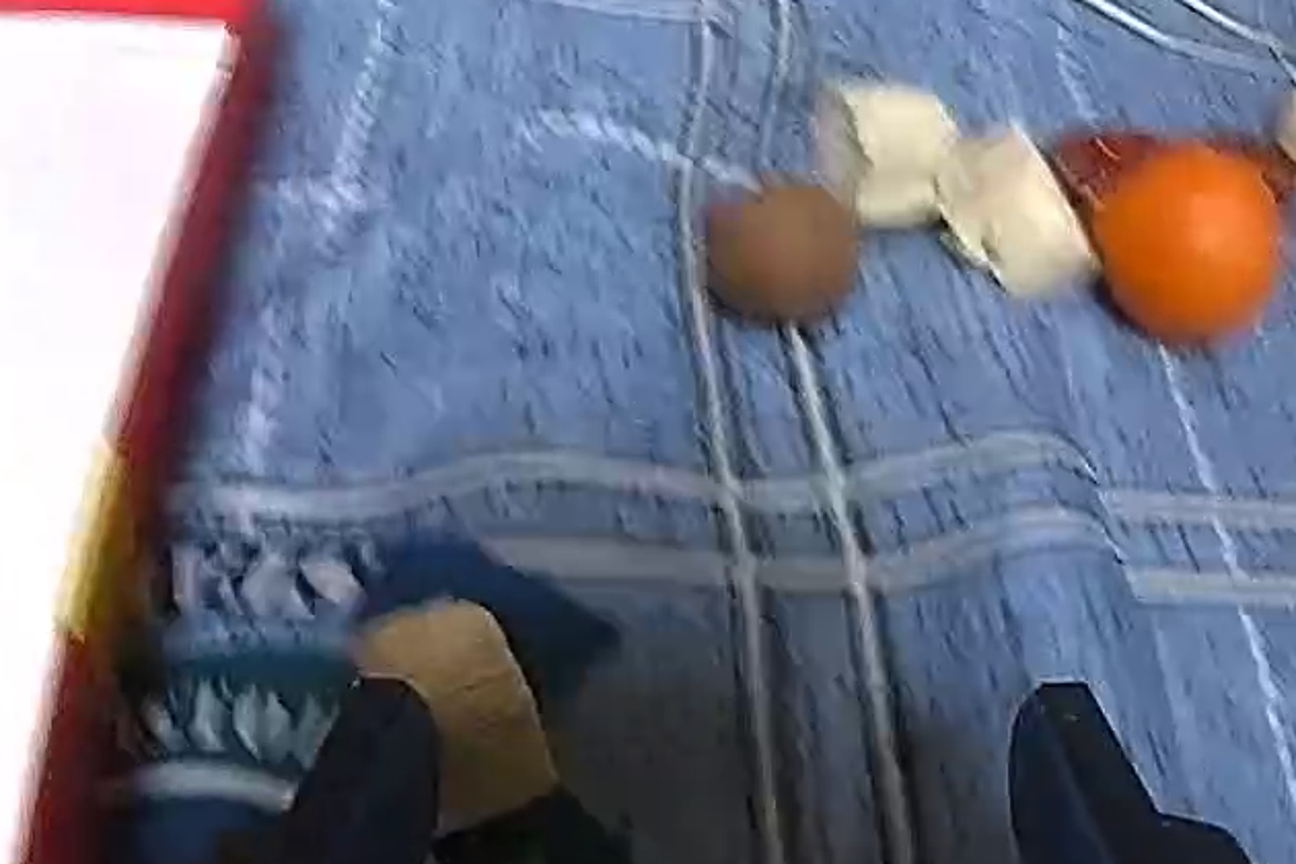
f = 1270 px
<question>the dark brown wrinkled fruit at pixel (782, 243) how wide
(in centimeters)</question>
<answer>2.2 centimeters</answer>
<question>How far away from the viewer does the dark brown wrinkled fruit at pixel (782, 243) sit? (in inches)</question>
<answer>7.1 inches</answer>
